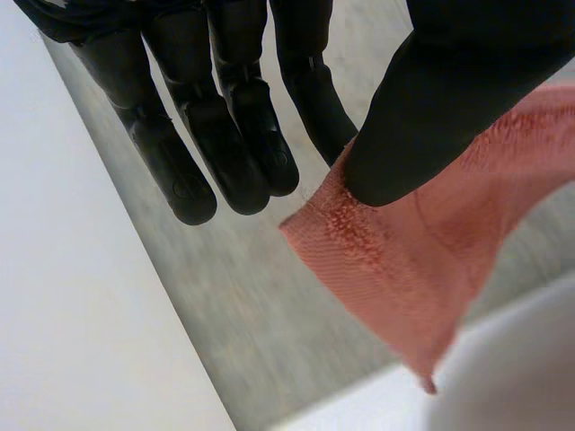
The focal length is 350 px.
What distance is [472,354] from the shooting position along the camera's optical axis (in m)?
0.492

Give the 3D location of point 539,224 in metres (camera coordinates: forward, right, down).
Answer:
(0.574, 0.413, 0.009)

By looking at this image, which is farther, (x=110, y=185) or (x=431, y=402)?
(x=110, y=185)

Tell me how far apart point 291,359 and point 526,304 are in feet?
1.247

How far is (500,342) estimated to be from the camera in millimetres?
486

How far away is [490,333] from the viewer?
522 millimetres

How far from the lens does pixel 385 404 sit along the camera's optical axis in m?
0.482

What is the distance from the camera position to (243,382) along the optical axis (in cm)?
57.8

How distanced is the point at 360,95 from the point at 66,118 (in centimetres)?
47.4

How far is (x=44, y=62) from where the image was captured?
0.575 m

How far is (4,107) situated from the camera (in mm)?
440

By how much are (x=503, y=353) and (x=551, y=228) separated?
248mm

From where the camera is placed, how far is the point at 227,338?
1.903 feet

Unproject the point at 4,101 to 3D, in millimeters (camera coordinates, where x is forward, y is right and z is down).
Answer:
(447, -362, -149)

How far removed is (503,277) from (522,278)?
31 millimetres

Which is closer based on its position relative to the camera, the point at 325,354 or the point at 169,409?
the point at 169,409

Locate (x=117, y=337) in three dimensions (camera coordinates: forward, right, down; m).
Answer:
(0.392, -0.191, 0.133)

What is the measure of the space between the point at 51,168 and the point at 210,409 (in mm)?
399

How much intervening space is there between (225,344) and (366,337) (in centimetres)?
23.0

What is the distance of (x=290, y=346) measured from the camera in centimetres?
57.8

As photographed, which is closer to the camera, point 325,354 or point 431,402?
point 431,402
